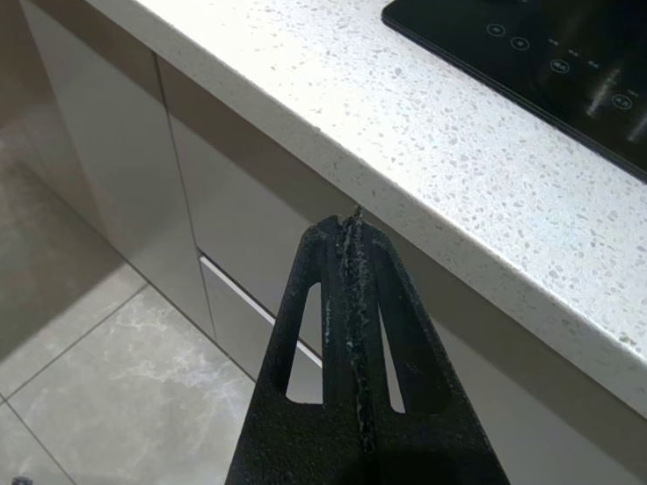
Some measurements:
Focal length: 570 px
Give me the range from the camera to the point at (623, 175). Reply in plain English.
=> About 349 mm from the camera.
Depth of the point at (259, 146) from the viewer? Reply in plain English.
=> I'd say 447 mm.
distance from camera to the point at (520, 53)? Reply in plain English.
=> About 388 mm.
